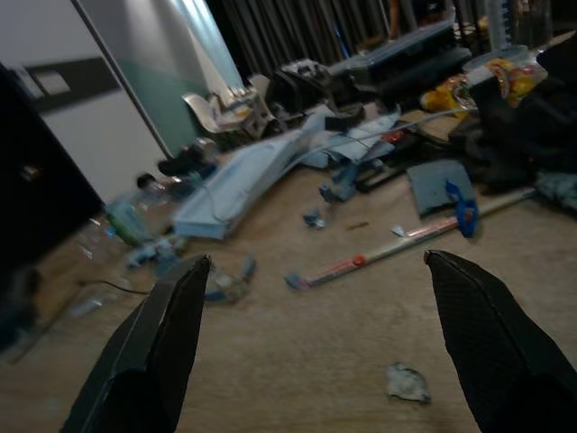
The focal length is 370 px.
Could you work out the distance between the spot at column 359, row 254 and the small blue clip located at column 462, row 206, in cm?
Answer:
Around 9.3 cm, point to point.
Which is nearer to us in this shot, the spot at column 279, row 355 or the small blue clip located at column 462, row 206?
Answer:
The spot at column 279, row 355, I think.
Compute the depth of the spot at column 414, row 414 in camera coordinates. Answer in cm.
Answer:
The depth is 16.8 cm.
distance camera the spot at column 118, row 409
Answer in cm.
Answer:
6.3 cm, roughly.
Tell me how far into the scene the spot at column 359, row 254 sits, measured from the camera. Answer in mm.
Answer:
The camera is 310 mm from the spot at column 359, row 254.
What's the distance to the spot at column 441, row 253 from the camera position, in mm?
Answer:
103 mm or so.
